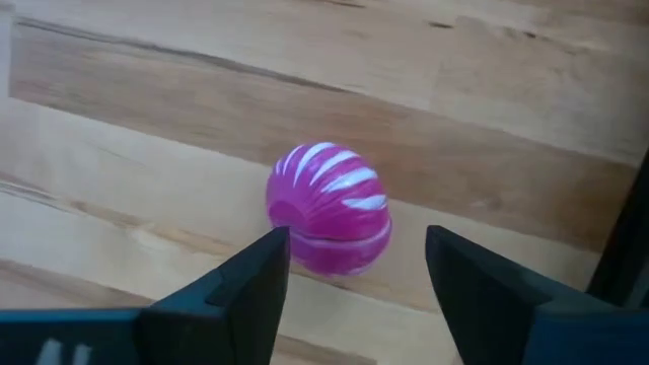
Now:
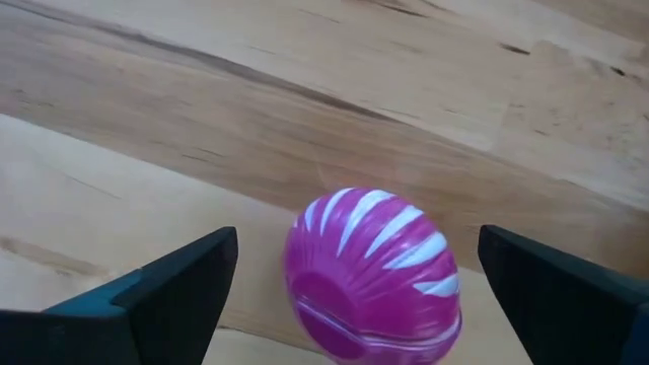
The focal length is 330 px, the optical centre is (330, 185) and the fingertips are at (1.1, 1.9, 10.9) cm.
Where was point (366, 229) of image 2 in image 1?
[311, 167]
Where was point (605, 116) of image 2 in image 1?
[520, 73]
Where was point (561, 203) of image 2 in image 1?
[491, 147]
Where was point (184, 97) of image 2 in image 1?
[189, 89]
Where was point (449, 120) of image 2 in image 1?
[392, 87]
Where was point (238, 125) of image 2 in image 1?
[231, 106]
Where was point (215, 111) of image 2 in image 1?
[213, 97]
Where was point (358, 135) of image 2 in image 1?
[322, 106]
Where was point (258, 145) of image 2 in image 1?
[247, 120]
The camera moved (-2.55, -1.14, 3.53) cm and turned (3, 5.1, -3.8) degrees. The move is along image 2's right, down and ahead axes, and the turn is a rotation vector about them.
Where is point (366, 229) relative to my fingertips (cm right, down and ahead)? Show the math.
Match in image 1: (311, 167)
Lens distortion: small
Without the rotation = (311, 167) rotated by (-3, -5.1, 3.8) degrees = (282, 182)
Shift in x = 282 - 366 = -84 px
Pixels from centre = 282 - 330 = -48 px
Depth = (focal length · move right - pixels from centre · move ahead) / shift = (330 · (-2.55) - (-48) · 3.53) / (-84) = (-841.5 - (-169.44)) / (-84) = -672.06 / (-84) = 8.0 cm
Right of the camera = (x - centre x) · depth / focal length = (366 - 330) · 8.0 / 330 = 0.9 cm
Down from the camera = (y - centre y) · depth / focal length = (229 - 185) · 8.0 / 330 = 1.1 cm
Offset = (right, down, depth) - fingertips = (0.9, 1.1, 8.0) - (1.1, 1.9, 10.9) = (-0.2, -0.8, -2.9) cm
If I closed now, would that point be between the fingertips? maybe
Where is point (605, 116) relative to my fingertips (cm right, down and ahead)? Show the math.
Match in image 1: (520, 73)
Lens distortion: small
Without the rotation = (520, 73) rotated by (-3, -5.1, 3.8) degrees = (486, 108)
Shift in x = 486 - 605 = -119 px
Pixels from centre = 486 - 330 = 156 px
Depth = (focal length · move right - pixels from centre · move ahead) / shift = (330 · (-2.55) - 156 · 3.53) / (-119) = (-841.5 - 550.68) / (-119) = -1392.18 / (-119) = 11.7 cm
Right of the camera ≈ 9.9 cm
Down from the camera ≈ -2.5 cm
Offset = (right, down, depth) - fingertips = (9.9, -2.5, 11.7) - (1.1, 1.9, 10.9) = (8.8, -4.4, 0.8) cm
If I closed now, would that point be between the fingertips? no
